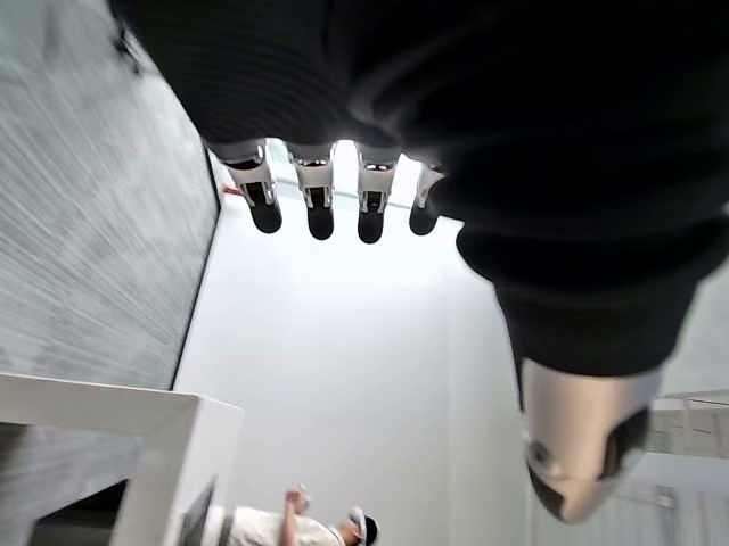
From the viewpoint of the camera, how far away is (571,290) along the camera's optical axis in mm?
63

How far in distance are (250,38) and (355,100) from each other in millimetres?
22

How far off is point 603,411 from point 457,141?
0.282ft

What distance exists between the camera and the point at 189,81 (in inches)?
2.88

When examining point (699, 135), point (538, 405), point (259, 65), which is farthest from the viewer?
point (538, 405)

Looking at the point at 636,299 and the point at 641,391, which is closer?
the point at 636,299

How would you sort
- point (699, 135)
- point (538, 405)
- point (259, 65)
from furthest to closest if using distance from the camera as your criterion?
point (538, 405), point (259, 65), point (699, 135)

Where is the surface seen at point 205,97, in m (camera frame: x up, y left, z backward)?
(0.043, 0.037, -0.079)

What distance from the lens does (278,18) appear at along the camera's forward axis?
0.202 ft

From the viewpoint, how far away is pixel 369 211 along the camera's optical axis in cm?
17.6

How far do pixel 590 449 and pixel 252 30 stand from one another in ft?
0.450

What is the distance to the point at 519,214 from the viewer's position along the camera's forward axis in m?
0.060

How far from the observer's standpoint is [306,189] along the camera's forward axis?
0.505 feet

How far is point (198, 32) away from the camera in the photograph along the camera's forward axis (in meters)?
0.066

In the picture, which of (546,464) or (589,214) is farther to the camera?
(546,464)

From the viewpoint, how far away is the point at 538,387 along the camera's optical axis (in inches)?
4.22

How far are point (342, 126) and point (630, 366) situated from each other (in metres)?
0.085

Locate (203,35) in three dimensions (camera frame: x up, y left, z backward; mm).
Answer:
(48, 31, -66)

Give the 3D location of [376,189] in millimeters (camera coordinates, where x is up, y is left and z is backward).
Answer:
(45, -2, -155)

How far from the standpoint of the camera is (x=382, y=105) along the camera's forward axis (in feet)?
0.212

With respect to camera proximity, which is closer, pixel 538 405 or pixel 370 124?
pixel 370 124

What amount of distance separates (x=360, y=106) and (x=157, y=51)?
3.9 cm
